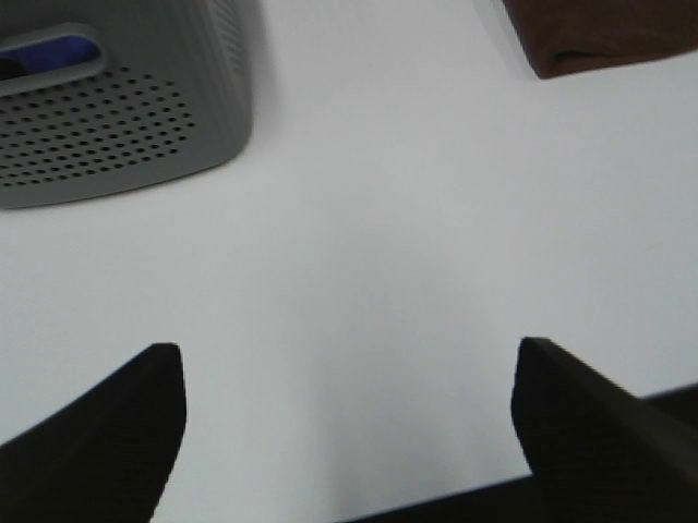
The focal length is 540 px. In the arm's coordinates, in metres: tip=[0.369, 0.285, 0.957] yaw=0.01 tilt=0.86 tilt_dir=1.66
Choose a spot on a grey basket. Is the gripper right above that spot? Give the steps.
Grey basket: pixel (151, 113)
Spot straight below the gripper: (369, 475)
Gap right in the image: about -0.146 m
Gap up in the image: about 0.222 m
Image right, in the arm's axes = (cos(yaw), sin(yaw)) = (cos(0.01), sin(0.01)) = (1.000, 0.010)
Image up, in the arm's axes = (-sin(yaw), cos(yaw)) = (-0.010, 1.000)
Move = gap right * image right + gap up * image up = -0.146 * (1.000, 0.010) + 0.222 * (-0.010, 1.000) = (-0.148, 0.221) m
New position = tip + move = (0.369, 0.285) + (-0.148, 0.221) = (0.221, 0.506) m
Length of the move = sqrt((-0.148)^2 + 0.221^2) = 0.266 m
Lined up (within 0.02 m)? 0.266 >= 0.02, so no
